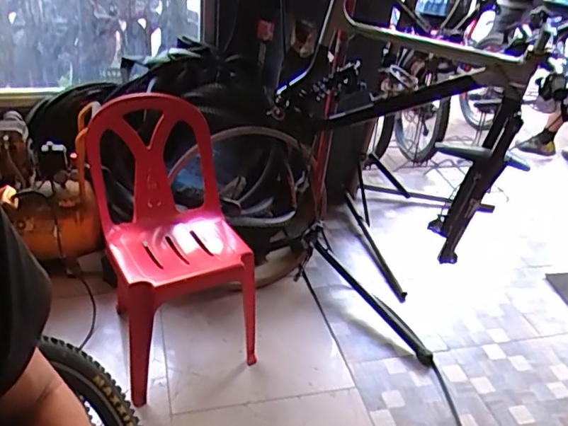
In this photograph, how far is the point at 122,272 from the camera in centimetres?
151.7

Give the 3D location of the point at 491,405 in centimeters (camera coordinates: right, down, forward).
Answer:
(67.4, 62.6, 176.8)

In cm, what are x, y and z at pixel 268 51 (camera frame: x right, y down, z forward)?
(-5.7, -60.6, 204.0)

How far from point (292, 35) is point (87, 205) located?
0.984m

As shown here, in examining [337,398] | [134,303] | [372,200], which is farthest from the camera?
[372,200]

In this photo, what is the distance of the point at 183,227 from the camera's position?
174.6cm

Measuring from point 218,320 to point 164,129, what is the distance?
698 mm

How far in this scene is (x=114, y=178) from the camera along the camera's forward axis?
2057 millimetres

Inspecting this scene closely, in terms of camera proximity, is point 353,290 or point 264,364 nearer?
point 264,364

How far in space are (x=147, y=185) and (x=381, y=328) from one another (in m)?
0.987

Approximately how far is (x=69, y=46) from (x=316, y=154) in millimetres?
1160

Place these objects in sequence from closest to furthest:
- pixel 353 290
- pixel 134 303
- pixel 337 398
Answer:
pixel 134 303 → pixel 337 398 → pixel 353 290

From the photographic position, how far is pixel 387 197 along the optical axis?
269.9cm

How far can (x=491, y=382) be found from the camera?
6.051ft

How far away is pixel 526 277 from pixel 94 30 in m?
2.076

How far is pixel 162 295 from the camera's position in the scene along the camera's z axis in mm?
1501

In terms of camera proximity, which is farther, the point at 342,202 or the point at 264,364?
the point at 342,202

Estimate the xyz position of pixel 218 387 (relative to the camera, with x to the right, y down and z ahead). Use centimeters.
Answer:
(-20.7, 55.2, 172.4)

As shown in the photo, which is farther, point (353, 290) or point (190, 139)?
point (353, 290)

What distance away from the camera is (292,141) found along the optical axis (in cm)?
199.1

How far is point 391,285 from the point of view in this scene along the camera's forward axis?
7.393 feet

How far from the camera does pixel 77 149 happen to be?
6.071 feet

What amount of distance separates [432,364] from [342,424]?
40.9cm
